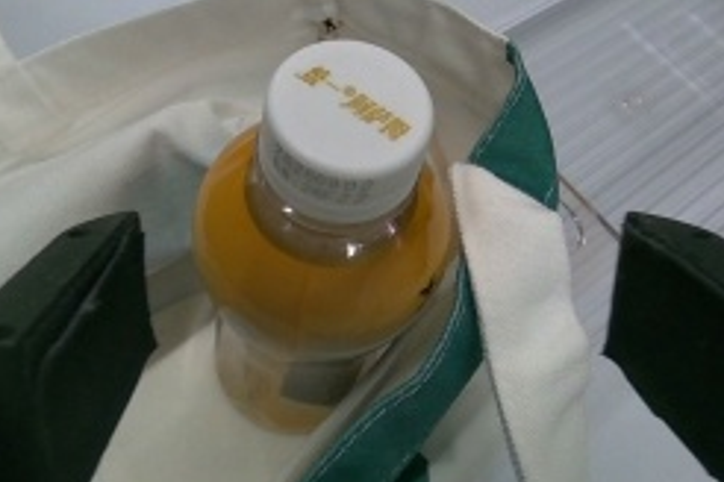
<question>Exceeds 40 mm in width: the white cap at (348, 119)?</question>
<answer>Nope.</answer>
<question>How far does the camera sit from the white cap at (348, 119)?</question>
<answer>11 cm.</answer>
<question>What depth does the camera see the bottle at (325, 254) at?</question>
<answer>12 cm.</answer>
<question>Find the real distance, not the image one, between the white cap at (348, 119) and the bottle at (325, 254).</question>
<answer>3 cm.</answer>
